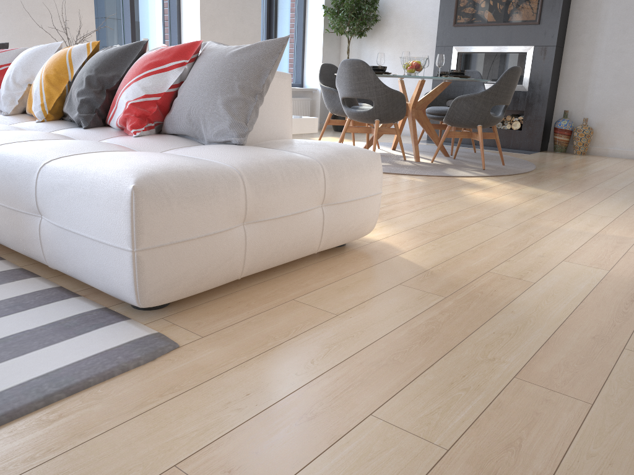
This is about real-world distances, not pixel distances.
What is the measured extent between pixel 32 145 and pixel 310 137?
5.32 meters

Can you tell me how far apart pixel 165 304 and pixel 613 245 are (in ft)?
6.87

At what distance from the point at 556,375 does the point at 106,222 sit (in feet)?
4.05

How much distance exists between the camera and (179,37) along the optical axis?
6.48 metres

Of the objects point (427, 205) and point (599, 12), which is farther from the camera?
point (599, 12)

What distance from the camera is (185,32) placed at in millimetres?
6441

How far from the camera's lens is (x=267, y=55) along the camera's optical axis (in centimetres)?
214

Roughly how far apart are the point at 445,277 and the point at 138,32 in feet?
17.8

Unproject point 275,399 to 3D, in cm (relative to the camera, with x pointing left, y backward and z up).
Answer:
(9, -122, -36)

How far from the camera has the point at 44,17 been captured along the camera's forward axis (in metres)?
4.93

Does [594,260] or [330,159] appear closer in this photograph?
[330,159]

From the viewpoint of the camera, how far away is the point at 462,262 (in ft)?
7.35

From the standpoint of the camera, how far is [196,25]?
6.30 m

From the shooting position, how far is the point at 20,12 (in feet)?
15.6

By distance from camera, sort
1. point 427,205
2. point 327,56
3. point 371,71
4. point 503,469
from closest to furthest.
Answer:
point 503,469 → point 427,205 → point 371,71 → point 327,56

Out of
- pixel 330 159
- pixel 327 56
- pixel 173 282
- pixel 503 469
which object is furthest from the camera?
pixel 327 56

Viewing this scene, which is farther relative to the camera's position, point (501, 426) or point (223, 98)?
point (223, 98)

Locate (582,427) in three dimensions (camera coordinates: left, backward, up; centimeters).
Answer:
(-56, -116, -40)

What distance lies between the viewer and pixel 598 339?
159 cm

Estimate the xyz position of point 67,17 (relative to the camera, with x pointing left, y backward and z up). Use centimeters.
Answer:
(231, -509, 204)

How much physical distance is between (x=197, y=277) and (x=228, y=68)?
92 centimetres

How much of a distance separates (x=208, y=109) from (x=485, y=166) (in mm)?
3541

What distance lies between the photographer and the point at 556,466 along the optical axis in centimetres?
104
